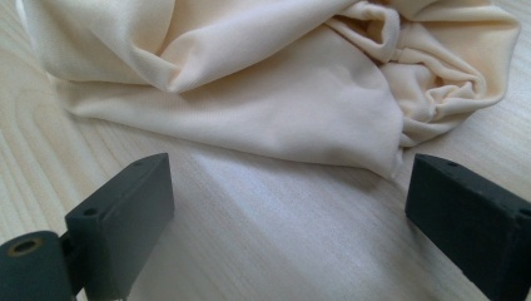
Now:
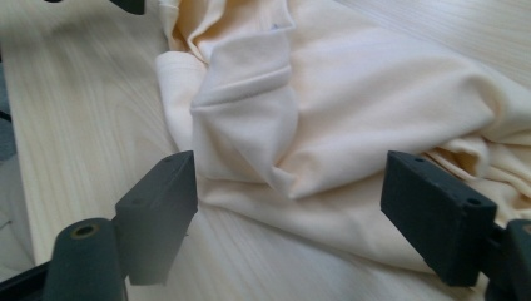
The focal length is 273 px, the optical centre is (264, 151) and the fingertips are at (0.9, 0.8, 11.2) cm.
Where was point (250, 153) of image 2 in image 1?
[100, 28]
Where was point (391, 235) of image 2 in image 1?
[293, 126]
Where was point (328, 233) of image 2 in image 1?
[224, 134]
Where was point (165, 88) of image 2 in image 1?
out of view
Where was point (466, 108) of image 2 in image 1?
out of view
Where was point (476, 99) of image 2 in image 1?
out of view
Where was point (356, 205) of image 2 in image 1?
[255, 97]
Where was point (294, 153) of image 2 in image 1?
[177, 39]
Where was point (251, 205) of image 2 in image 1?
[131, 110]
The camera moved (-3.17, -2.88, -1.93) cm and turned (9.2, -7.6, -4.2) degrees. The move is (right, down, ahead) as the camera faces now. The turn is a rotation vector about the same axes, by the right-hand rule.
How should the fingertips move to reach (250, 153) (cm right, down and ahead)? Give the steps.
In image 1: (100, 28)
Lens distortion: small
With the camera's turn undone = (100, 28) rotated by (-9.2, 7.6, 4.2) degrees = (160, 75)
Shift in x = 160 − 250 = -90 px
Pixels from centre = 160 − 264 = -104 px
Depth = (focal length × move right − pixels from centre × move ahead) ÷ shift = (273 × (-3.17) − (-104) × (-1.93)) ÷ (-90) = (-865.41 − 200.72) ÷ (-90) = -1066.13 ÷ (-90) = 11.8 cm
Right of the camera = (x − centre x) × depth ÷ focal length = (250 − 264) × 11.8 ÷ 273 = -0.6 cm
Down from the camera = (y − centre y) × depth ÷ focal length = (153 − 151) × 11.8 ÷ 273 = 0.1 cm
Offset = (right, down, depth) − fingertips = (-0.6, 0.1, 11.8) − (0.9, 0.8, 11.2) = (-1.5, -0.7, 0.6) cm
Is that point where the fingertips would close? maybe
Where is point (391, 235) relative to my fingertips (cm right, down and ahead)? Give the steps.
In image 1: (293, 126)
Lens distortion: small
With the camera's turn undone = (293, 126) rotated by (-9.2, 7.6, 4.2) degrees = (331, 173)
Shift in y = 173 − 235 = -62 px
Pixels from centre = 173 − 151 = 22 px
Depth = (focal length × move down − pixels from centre × move ahead) ÷ shift = (273 × (-2.88) − 22 × (-1.93)) ÷ (-62) = (-786.24 − (-42.46)) ÷ (-62) = -743.78 ÷ (-62) = 12.0 cm
Right of the camera = (x − centre x) × depth ÷ focal length = (391 − 264) × 12.0 ÷ 273 = 5.6 cm
Down from the camera = (y − centre y) × depth ÷ focal length = (235 − 151) × 12.0 ÷ 273 = 3.7 cm
Offset = (right, down, depth) − fingertips = (5.6, 3.7, 12.0) − (0.9, 0.8, 11.2) = (4.7, 2.9, 0.8) cm
Is that point where the fingertips would close? no
